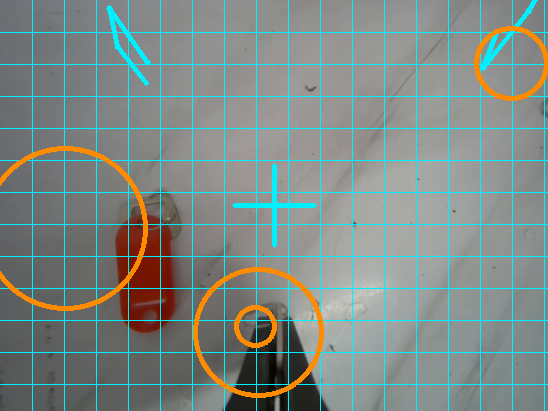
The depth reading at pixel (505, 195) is 6 inches.
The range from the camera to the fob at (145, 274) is 4 inches.
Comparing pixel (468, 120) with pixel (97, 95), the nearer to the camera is pixel (97, 95).
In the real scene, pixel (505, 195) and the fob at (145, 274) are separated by 9 inches, point to point.
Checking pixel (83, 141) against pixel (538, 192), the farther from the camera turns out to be pixel (538, 192).
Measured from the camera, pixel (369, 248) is 5 inches away.
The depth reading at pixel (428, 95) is 6 inches.
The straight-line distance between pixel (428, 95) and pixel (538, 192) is 4 inches.
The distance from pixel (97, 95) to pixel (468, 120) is 8 inches.
